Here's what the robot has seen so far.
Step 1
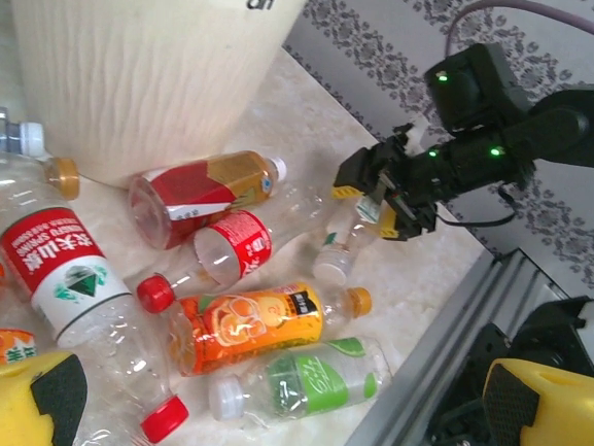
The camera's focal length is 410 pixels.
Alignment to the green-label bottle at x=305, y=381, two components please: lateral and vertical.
right by 17 millimeters, then down by 181 millimeters
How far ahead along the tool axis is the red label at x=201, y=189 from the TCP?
292 millimeters
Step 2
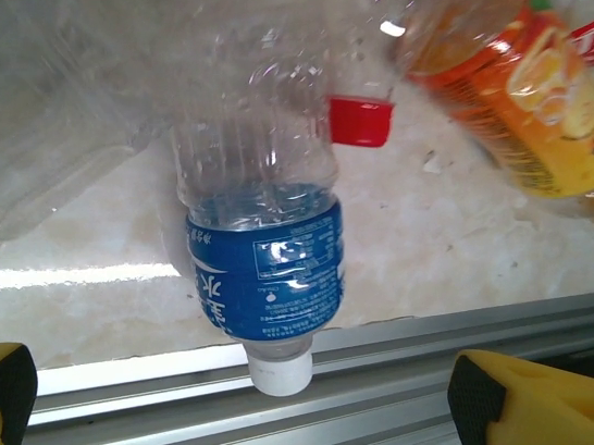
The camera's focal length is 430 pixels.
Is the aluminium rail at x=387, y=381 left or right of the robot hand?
right
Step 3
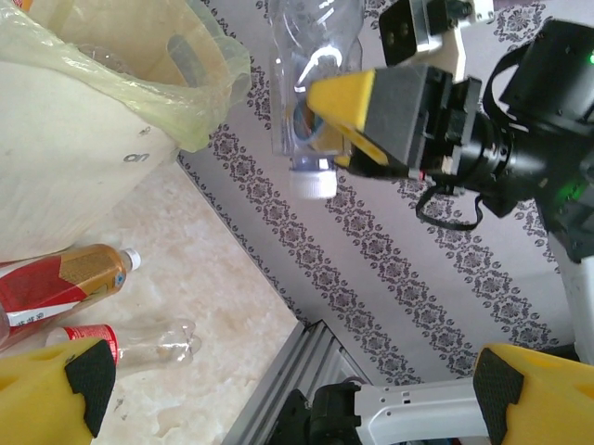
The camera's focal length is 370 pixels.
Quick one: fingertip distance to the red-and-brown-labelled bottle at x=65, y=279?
362 millimeters
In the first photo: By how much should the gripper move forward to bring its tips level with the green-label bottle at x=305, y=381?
168 millimeters
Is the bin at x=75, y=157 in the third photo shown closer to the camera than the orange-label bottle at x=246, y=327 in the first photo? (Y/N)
Y
